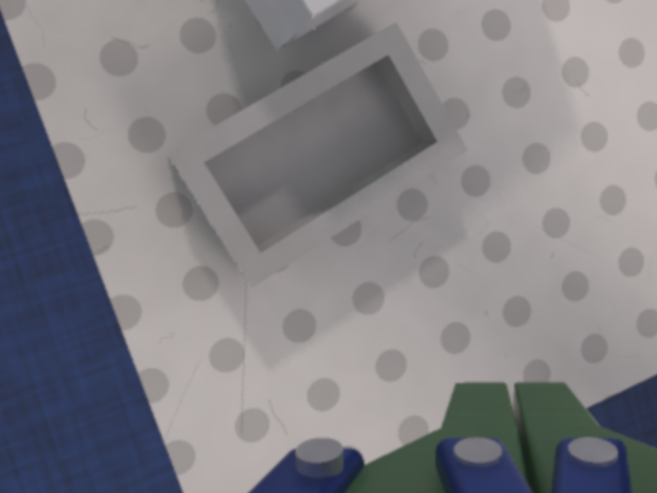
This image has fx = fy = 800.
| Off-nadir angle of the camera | 13 deg |
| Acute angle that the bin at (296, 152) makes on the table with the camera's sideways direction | 31 deg |
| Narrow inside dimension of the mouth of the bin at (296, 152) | 3.4 cm |
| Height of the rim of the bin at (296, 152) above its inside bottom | 1.7 cm |
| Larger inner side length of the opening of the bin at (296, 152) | 7.1 cm |
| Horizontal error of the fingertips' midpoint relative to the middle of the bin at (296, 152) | 4.3 cm |
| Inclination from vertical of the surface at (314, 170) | 90 deg |
